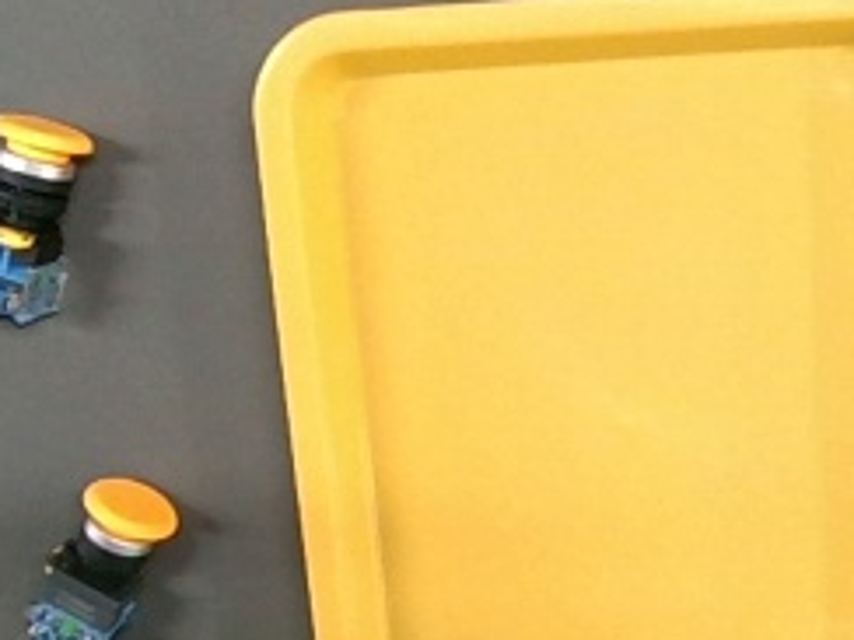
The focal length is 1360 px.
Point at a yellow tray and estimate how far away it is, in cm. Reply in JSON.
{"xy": [617, 257], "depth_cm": 54.7}
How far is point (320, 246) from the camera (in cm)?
53.2
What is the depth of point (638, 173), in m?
0.539
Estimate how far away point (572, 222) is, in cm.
54.4
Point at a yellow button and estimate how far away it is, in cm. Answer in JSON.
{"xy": [127, 505], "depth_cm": 56.1}
